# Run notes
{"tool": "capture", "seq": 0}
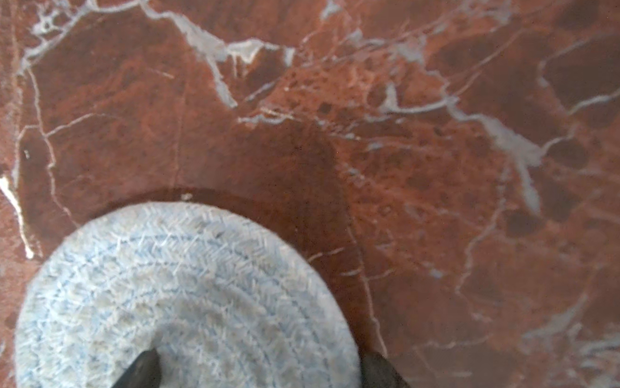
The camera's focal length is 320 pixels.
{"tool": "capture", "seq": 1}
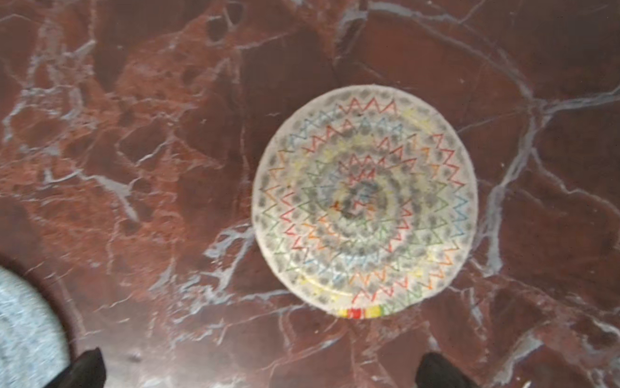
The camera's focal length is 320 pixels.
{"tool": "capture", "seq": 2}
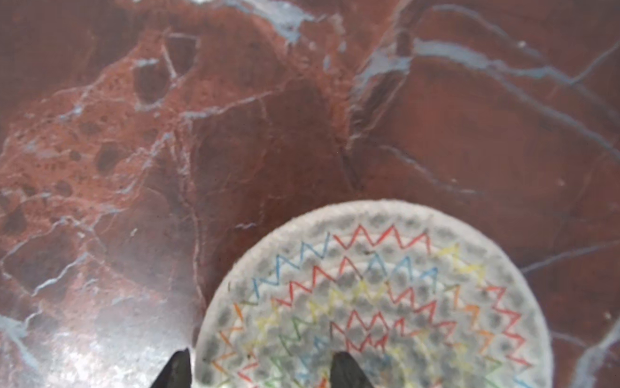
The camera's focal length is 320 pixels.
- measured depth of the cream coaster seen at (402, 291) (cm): 9.9
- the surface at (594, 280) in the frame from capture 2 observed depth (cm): 11.4
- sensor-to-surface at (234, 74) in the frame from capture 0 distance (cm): 8.7
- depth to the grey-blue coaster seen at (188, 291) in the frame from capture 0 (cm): 8.8
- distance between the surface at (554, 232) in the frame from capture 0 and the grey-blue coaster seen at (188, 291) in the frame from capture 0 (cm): 10.3
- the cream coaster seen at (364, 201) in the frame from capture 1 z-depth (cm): 16.1
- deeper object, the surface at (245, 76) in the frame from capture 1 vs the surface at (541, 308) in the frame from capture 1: surface at (541, 308) in the frame from capture 1
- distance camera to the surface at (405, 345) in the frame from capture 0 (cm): 10.2
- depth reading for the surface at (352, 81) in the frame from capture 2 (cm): 9.4
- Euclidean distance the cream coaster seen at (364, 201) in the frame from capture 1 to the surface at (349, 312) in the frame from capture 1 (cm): 5.1
